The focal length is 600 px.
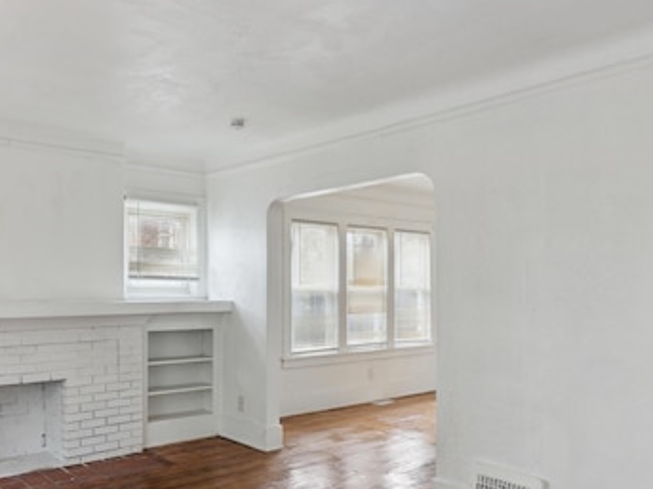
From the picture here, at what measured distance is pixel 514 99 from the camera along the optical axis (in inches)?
152

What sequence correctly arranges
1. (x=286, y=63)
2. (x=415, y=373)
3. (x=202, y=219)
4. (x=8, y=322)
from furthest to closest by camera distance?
(x=415, y=373) > (x=202, y=219) > (x=8, y=322) > (x=286, y=63)

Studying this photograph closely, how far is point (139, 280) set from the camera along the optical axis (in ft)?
17.9

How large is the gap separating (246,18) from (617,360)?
2.55 m

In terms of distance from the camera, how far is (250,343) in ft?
18.0

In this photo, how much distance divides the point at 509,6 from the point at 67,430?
13.6 feet

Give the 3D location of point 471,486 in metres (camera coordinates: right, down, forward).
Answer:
(0.88, 1.51, 3.83)

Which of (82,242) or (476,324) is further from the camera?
(82,242)

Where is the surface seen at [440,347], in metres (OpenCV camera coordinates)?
(0.73, 0.69, 4.13)

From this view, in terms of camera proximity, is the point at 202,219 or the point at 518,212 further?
the point at 202,219

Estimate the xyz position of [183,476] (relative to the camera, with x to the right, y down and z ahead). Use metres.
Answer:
(-1.10, 1.80, 4.41)

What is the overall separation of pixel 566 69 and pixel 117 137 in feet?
10.7

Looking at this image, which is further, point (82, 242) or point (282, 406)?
point (282, 406)

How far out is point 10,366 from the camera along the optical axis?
13.8 ft

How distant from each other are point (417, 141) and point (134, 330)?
9.02 feet

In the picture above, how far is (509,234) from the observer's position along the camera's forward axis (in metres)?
3.85

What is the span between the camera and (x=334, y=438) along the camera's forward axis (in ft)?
18.8

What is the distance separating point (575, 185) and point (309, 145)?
2089mm

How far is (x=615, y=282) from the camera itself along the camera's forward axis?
3432 millimetres

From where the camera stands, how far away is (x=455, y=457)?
3978 mm

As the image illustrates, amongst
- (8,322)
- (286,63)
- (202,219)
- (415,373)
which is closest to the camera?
(286,63)

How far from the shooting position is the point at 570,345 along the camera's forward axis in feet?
11.7

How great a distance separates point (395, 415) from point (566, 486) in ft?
11.1
